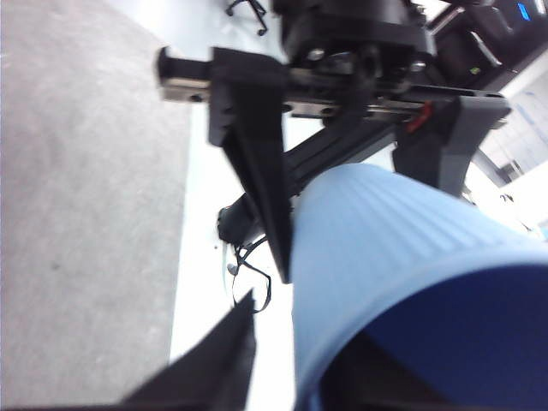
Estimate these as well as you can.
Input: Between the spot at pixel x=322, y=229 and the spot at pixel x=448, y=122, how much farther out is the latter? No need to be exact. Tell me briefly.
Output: My estimate is 3 inches.
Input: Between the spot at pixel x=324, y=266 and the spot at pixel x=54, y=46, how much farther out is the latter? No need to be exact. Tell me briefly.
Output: My estimate is 18 inches.
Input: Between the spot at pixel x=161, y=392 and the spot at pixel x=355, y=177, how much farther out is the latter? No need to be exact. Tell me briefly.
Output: My estimate is 3 inches.
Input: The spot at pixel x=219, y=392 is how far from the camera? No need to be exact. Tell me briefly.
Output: The depth is 3 inches.
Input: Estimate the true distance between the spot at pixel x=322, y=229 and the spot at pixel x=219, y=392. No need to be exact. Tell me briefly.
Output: Best guess: 2 inches.
